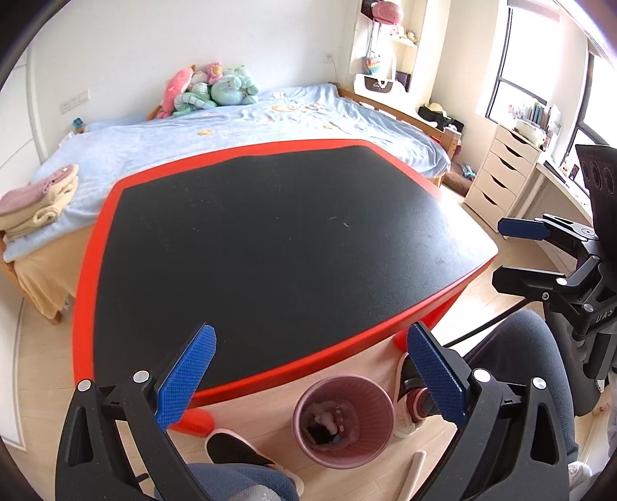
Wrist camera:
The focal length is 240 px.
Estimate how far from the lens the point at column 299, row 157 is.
About 50.8 cm from the camera.
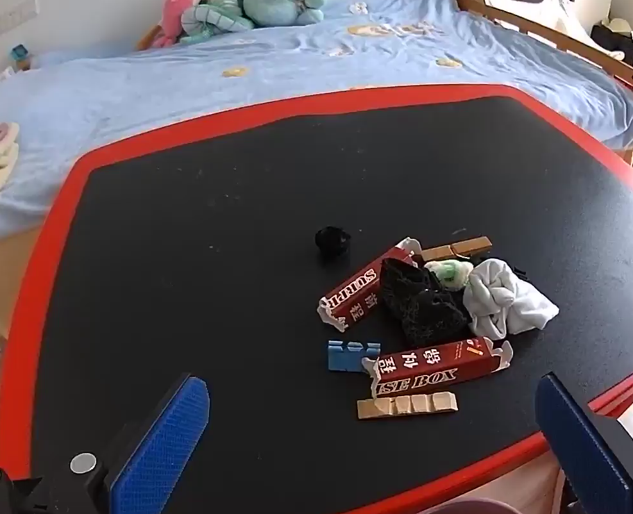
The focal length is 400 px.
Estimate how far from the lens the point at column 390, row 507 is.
About 17.7 cm from the camera.
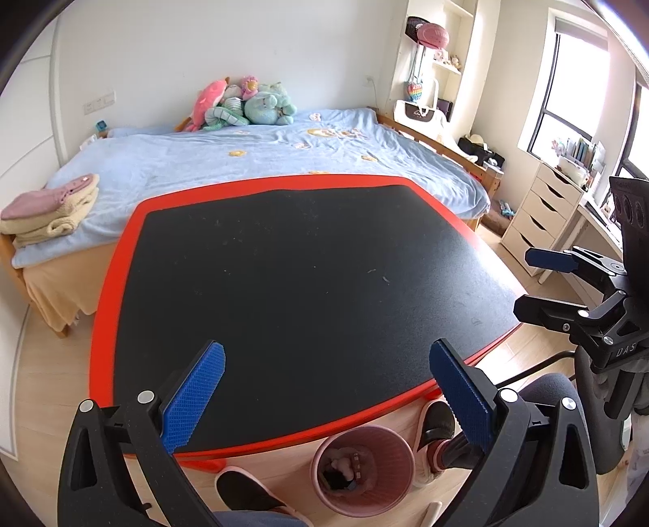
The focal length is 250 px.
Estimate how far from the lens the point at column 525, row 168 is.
About 149.3 cm from the camera.
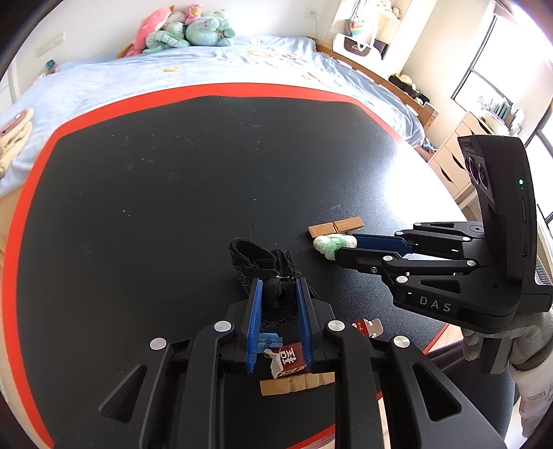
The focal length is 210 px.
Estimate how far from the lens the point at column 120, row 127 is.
About 21.5 cm from the camera.
